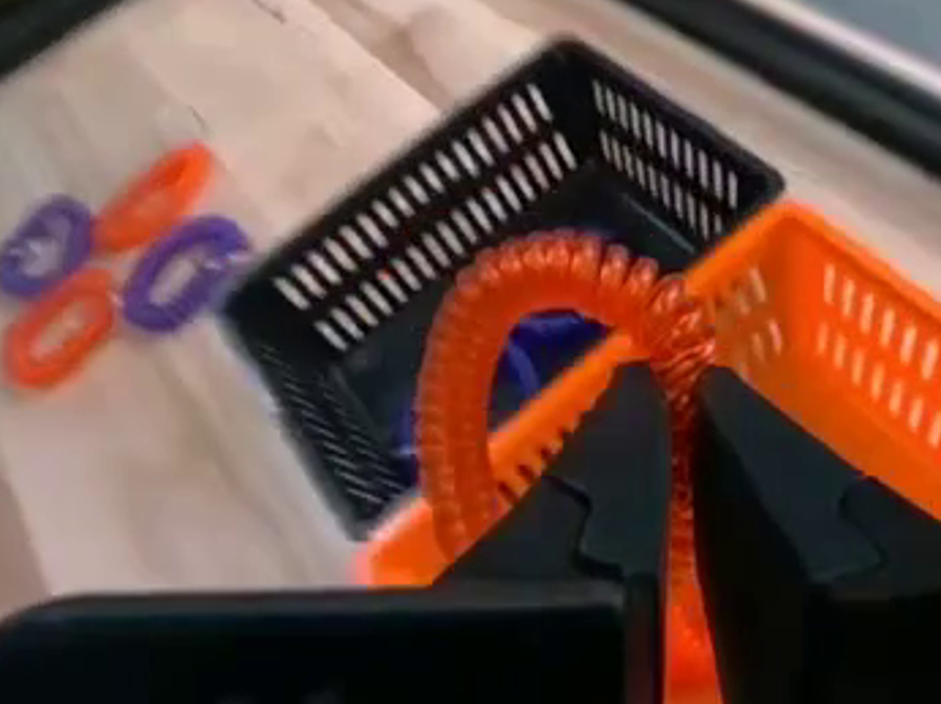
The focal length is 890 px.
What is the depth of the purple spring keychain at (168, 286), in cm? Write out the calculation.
Real size ≈ 5.7 cm
Endpoints: (133, 322), (233, 222)
Size in pixels = √((233 - 133)² + (322 - 222)²) = 141 px
Distance = focal length · real size / size in pixels = 890 · 5.7 / 141 = 36.0 cm
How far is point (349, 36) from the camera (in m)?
0.448
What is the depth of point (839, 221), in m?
0.306
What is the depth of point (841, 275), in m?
0.237
